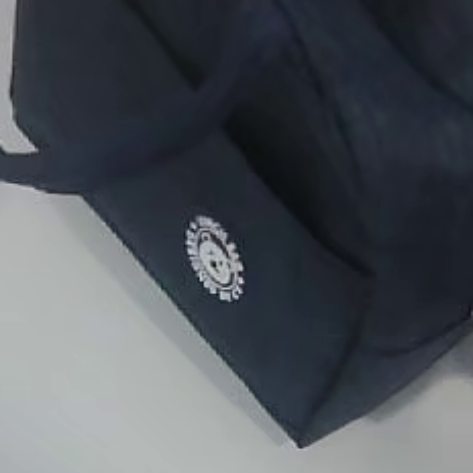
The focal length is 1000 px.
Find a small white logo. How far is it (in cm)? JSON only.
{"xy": [211, 251], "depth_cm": 36.1}
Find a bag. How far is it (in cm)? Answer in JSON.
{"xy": [270, 72], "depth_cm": 27.4}
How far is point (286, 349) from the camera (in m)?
0.37
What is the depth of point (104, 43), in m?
0.34
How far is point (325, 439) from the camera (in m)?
0.42
